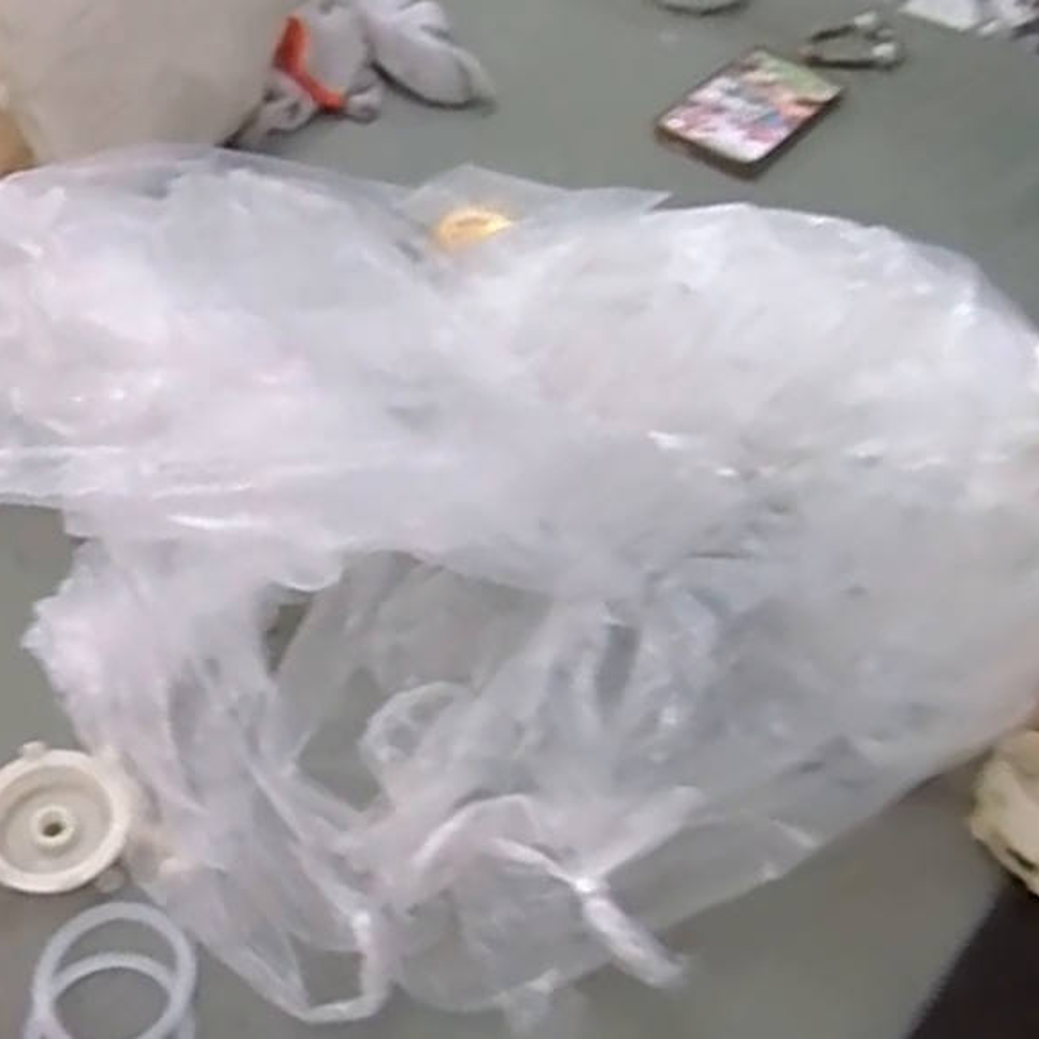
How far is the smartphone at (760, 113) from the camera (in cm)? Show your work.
Edges: (656, 129), (841, 90)
Physical size parallel to the image plane ≈ 13.2 cm
Size in pixels = √((841 - 656)² + (129 - 90)²) = 189 px
Focal length ≈ 1210 px
Distance from the camera = focal length · physical size / size in pixels = 1210 · 13.2 / 189 = 84.5 cm
